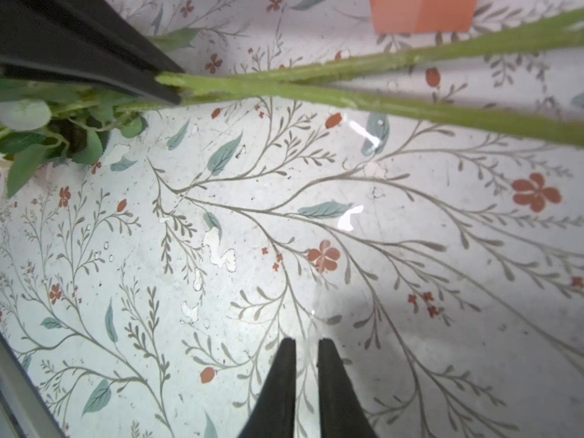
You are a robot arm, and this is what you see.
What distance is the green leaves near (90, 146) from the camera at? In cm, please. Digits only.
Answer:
20.5
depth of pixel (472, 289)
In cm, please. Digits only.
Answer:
9.4
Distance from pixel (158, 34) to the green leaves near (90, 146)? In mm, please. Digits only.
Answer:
102
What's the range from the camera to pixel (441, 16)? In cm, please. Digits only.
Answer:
10.3
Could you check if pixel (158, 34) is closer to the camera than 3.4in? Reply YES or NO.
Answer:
NO
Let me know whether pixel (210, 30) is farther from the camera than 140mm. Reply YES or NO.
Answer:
YES
